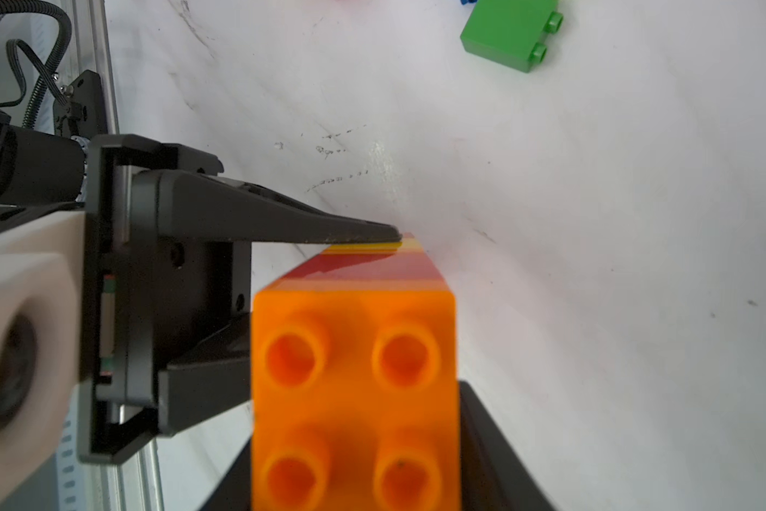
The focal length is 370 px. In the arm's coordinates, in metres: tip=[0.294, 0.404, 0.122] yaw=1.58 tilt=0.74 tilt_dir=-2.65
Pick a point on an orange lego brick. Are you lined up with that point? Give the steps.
Orange lego brick: pixel (354, 365)
Going straight down, the gripper lands at: (379, 409)
Offset right in the image: about 0.012 m, ignoring height (the point only appears left of the landing spot because of the viewpoint)
Offset up in the image: about 0.019 m
Image right, in the arm's axes = (cos(yaw), sin(yaw)) = (cos(1.58), sin(1.58)) = (-0.009, 1.000)
Image up, in the arm's axes = (-sin(yaw), cos(yaw)) = (-1.000, -0.009)
Move = offset right * image right + offset up * image up = 0.012 * (-0.009, 1.000) + 0.019 * (-1.000, -0.009) = (-0.019, 0.012) m
Goal = tip + move = (0.294, 0.404) + (-0.019, 0.012) = (0.275, 0.416) m
Length of the move = sqrt((-0.019)^2 + 0.012^2) = 0.022 m
Lined up (within 0.02 m)? 0.022 >= 0.02, so no
